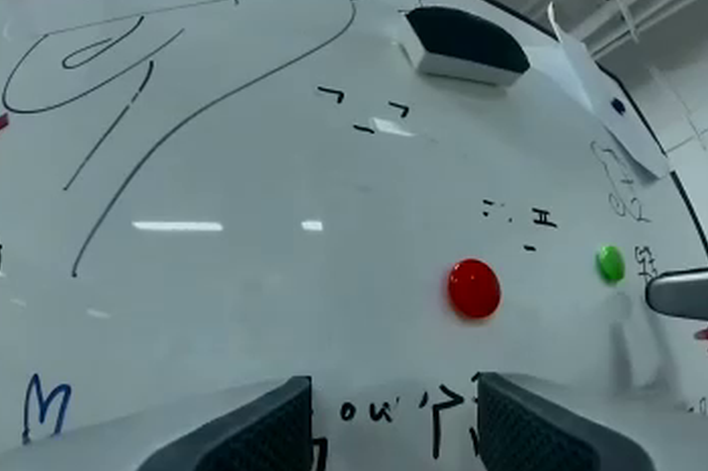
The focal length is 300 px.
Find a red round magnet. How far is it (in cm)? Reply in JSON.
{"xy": [476, 288], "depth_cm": 14.6}
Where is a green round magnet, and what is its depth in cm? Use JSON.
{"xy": [609, 259], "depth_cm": 20.4}
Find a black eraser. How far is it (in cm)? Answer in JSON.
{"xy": [462, 43], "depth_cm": 21.5}
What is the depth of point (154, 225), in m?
0.107
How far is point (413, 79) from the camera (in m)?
0.215
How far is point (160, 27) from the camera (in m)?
0.150
